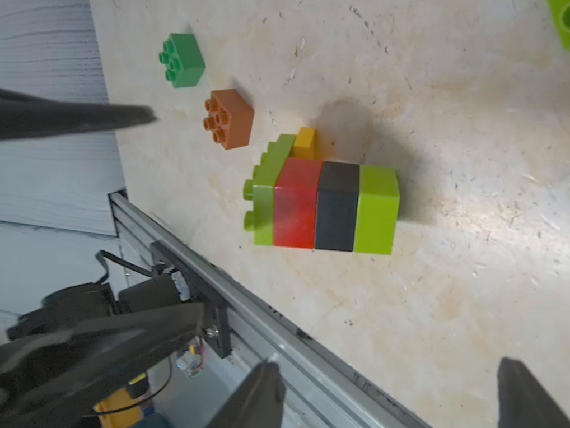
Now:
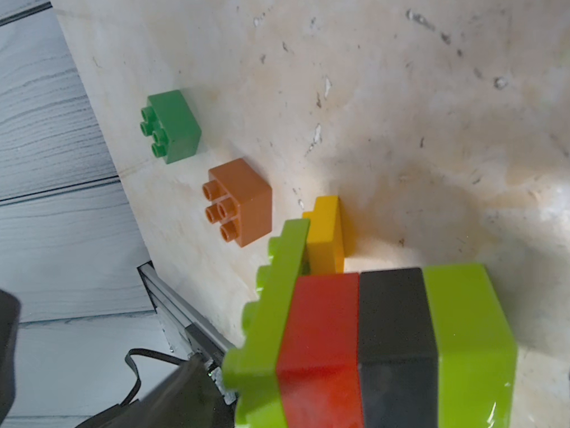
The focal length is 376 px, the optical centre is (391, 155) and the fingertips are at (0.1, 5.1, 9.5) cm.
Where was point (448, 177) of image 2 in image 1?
[360, 101]
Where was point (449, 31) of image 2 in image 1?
[368, 20]
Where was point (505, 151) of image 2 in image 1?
[388, 86]
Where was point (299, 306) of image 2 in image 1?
[287, 167]
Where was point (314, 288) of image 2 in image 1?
[296, 161]
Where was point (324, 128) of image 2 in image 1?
[297, 69]
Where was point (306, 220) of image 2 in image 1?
[294, 135]
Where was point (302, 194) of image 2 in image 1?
[275, 115]
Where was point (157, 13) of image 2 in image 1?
out of view
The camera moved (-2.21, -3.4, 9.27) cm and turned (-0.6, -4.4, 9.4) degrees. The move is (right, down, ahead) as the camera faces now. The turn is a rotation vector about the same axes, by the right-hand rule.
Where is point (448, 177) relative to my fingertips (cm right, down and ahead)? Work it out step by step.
Same point in image 1: (360, 101)
Lens distortion: small, but non-square pixels can throw off triangulation
Depth by eye ≈ 11.3 cm
Right of the camera = (x - centre x) * depth / focal length = (448 - 391) * 11.3 / 376 = 1.7 cm
Down from the camera = (y - centre y) * depth / focal length = (177 - 155) * 11.3 / 376 = 0.7 cm
From the fingertips = (right, down, depth) - fingertips = (1.7, 0.7, 11.3) - (0.1, 5.1, 9.5) = (1.6, -4.4, 1.8) cm
Is that point where the fingertips would close? no
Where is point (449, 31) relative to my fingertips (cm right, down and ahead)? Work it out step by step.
Same point in image 1: (368, 20)
Lens distortion: small
With the camera's turn undone = (368, 20) rotated by (0.6, 4.4, -9.4) degrees = (375, 19)
Parallax in x = 375 - 449 = -74 px
Pixels from centre = 375 - 391 = -16 px
Depth = (focal length * move right - pixels from centre * move ahead) / parallax = (376 * (-2.21) - (-16) * 9.27) / (-74) = (-830.96 - (-148.32)) / (-74) = -682.64 / (-74) = 9.2 cm
Right of the camera ≈ 1.4 cm
Down from the camera ≈ -2.8 cm
From the fingertips = (right, down, depth) - fingertips = (1.4, -2.8, 9.2) - (0.1, 5.1, 9.5) = (1.3, -7.9, -0.3) cm
Is that point where the fingertips would close? no
